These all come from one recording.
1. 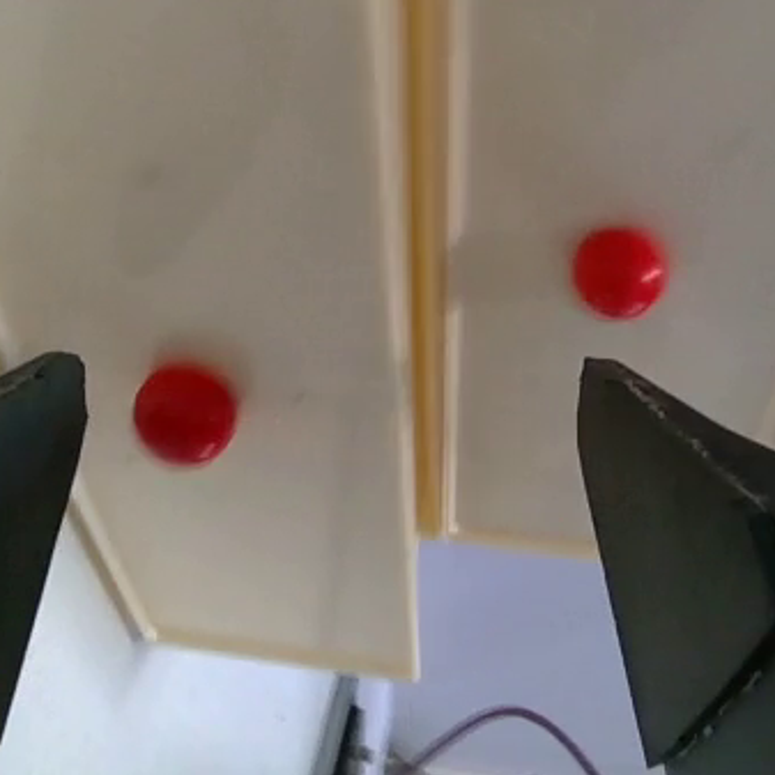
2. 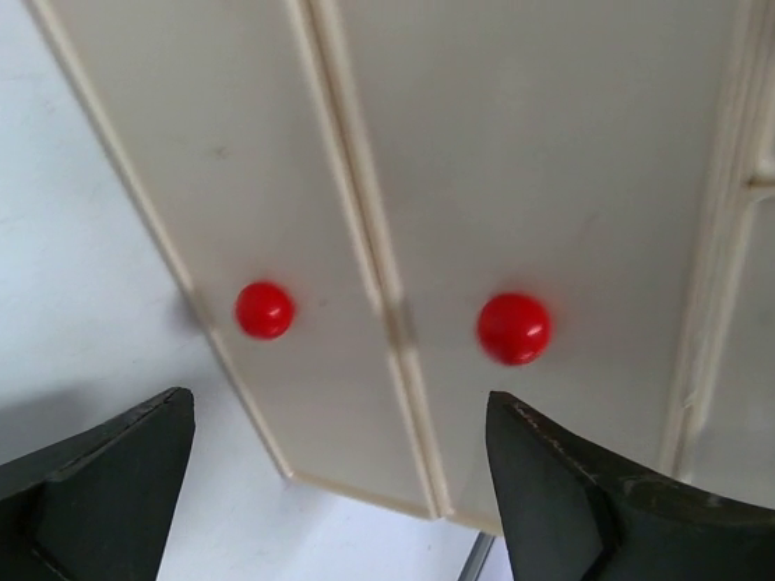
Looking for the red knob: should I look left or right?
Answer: right
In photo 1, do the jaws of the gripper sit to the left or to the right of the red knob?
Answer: right
